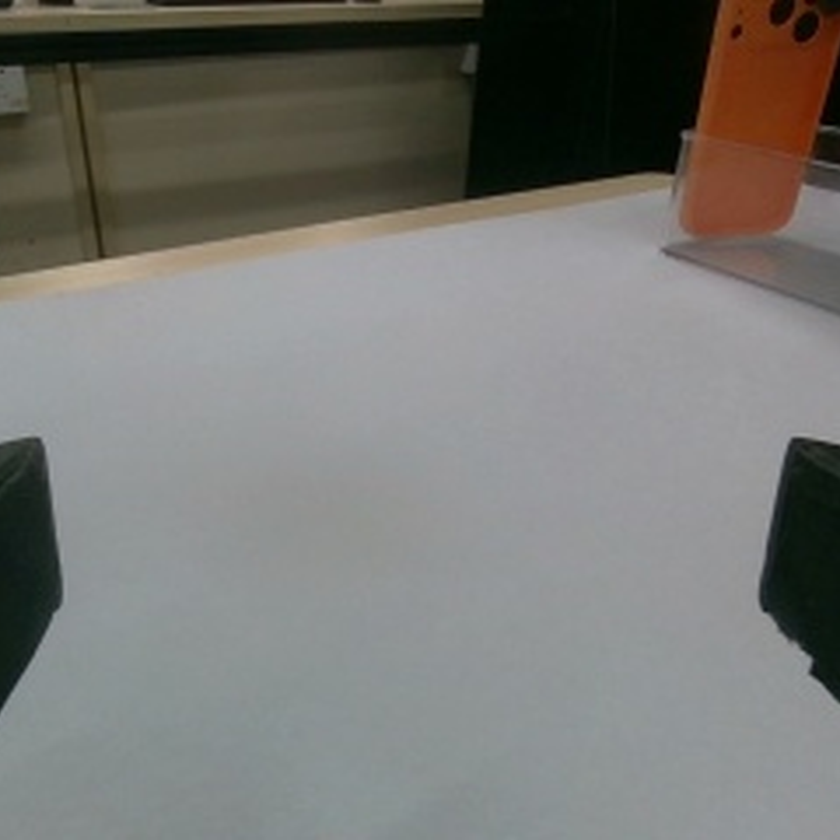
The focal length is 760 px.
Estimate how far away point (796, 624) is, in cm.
9.0
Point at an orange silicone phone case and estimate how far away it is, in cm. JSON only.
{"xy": [775, 43], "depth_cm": 42.7}
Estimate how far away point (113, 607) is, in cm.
21.9
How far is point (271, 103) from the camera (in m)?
1.575
